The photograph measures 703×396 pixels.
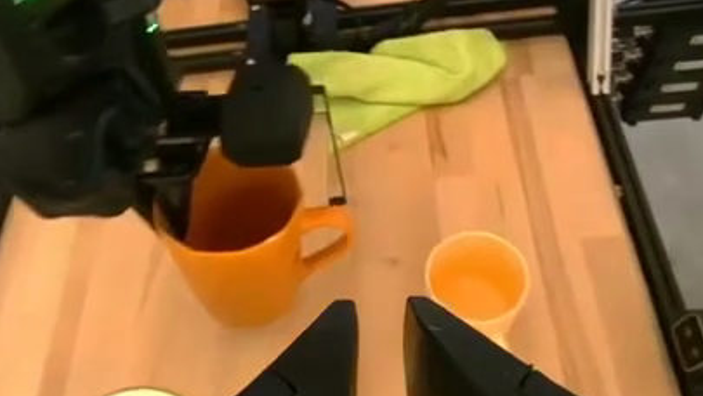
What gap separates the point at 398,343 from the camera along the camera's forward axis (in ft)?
1.789

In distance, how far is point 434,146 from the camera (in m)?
0.675

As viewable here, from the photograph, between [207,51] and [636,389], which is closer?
[636,389]

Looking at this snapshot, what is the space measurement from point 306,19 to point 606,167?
1.343ft

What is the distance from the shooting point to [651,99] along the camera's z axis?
2.814 ft

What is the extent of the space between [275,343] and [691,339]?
1.237 ft

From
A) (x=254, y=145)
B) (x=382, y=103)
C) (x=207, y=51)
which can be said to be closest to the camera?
(x=254, y=145)

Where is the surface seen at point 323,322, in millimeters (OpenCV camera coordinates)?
(-5, 20, 92)

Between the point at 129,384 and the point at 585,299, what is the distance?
1.510 feet

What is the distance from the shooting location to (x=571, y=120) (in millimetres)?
681

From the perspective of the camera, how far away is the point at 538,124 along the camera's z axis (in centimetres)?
68.2

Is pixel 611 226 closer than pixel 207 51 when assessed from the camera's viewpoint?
Yes

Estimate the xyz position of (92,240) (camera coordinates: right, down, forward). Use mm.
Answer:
(-305, 50, 644)

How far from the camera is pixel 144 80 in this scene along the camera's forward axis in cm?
24.8

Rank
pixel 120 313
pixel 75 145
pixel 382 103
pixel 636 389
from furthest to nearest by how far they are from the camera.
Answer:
1. pixel 382 103
2. pixel 120 313
3. pixel 636 389
4. pixel 75 145

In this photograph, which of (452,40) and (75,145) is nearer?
(75,145)

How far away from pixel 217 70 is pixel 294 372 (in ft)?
2.512

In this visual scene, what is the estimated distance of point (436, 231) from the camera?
2.004 ft

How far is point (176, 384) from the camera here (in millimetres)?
539

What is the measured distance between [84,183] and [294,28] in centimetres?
55.0

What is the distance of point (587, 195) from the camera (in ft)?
2.038

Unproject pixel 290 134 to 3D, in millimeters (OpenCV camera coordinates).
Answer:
(-31, -31, 283)

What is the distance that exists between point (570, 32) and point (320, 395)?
774 mm
